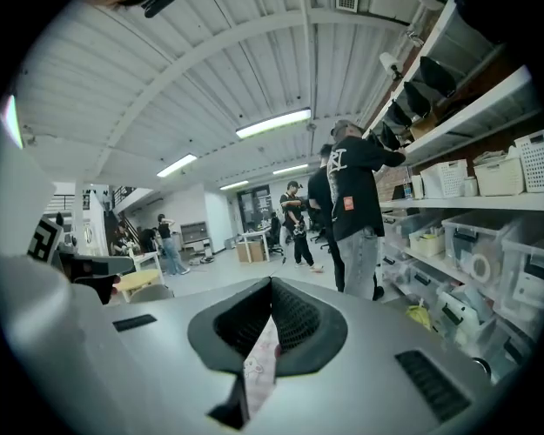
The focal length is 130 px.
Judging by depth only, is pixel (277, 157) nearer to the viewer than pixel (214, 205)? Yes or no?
Yes
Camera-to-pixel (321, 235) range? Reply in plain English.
The depth of pixel (321, 235) is 12.0 feet.
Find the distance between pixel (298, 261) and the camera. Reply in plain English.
In this image, the depth of pixel (298, 261) is roughly 8.0 feet.
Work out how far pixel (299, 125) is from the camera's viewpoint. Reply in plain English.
Relative to the camera, pixel (299, 125) sits at a depth of 7.8 feet.
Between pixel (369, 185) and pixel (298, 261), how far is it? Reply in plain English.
A straight line from pixel (298, 261) to pixel (369, 185) would be 6.8 feet long.
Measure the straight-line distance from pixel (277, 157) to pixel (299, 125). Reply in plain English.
Pixel (277, 157) and pixel (299, 125) sit about 5.1 feet from each other.
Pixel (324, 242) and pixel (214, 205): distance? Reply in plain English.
The direct distance between pixel (324, 242) and pixel (214, 205) works out to 13.3 feet.
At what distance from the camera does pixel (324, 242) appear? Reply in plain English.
The camera sees pixel (324, 242) at a depth of 11.8 feet.
